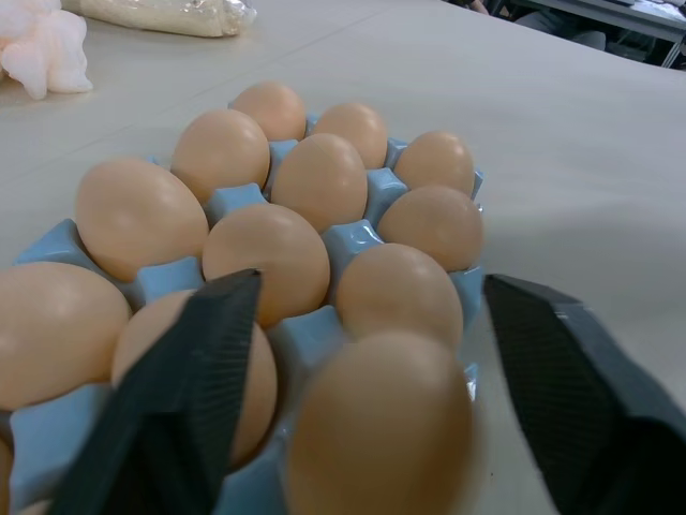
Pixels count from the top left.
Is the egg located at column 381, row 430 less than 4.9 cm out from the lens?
no
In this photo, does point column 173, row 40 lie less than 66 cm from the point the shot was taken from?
yes
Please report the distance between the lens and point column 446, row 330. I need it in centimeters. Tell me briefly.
The estimated depth of point column 446, row 330 from the camera is 12.5 cm.
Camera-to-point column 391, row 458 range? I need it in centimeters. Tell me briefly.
The z-distance from the camera to point column 391, row 458 is 7.4 cm.
